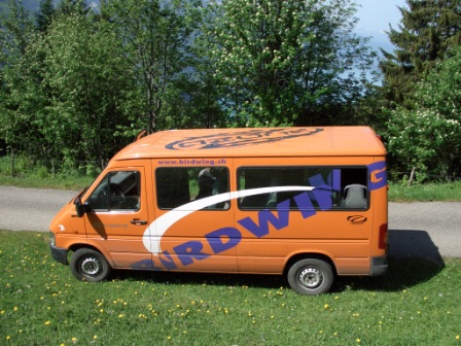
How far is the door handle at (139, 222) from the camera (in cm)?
673.1
